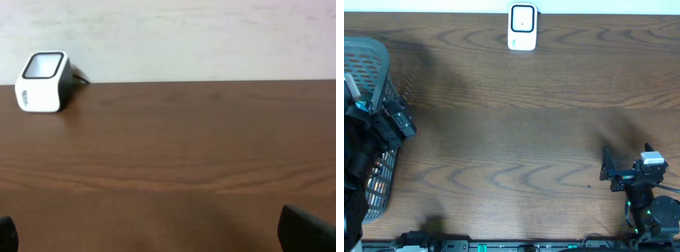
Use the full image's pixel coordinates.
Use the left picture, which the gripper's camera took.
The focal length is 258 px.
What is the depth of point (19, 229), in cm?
28.5
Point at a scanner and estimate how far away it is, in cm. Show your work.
Position in the image: (42, 81)
Opposite edges: (16, 81), (73, 81)
Size in the image = 73 - 16 = 57 px
Actual size ~ 11.5 cm
Depth = focal length * actual size / size in the image = 258 * 11.5 / 57 = 52.1 cm
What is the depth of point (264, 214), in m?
0.29
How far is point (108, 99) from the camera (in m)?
0.54
